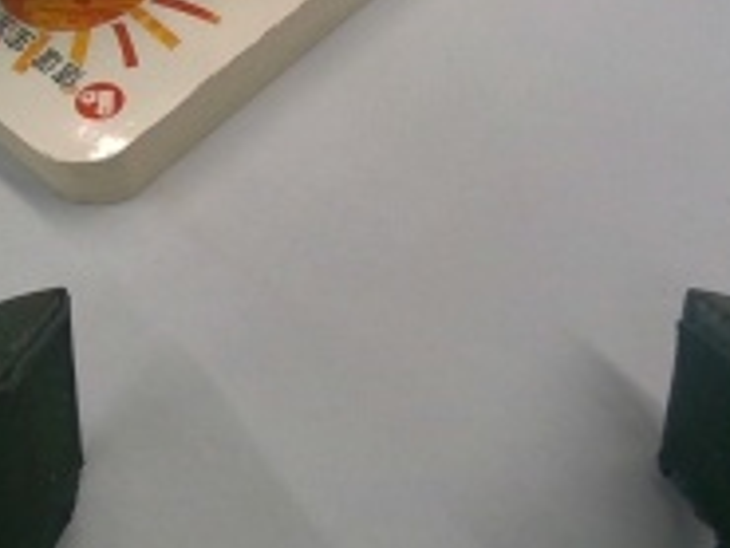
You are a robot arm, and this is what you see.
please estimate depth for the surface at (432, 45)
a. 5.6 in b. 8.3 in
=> a
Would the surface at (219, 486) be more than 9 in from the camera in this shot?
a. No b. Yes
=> a
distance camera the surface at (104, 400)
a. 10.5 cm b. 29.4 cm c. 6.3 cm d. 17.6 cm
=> a
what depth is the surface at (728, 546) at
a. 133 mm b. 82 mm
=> b
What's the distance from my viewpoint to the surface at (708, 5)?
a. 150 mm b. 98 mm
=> a
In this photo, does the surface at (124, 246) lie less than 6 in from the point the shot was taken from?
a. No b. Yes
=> b
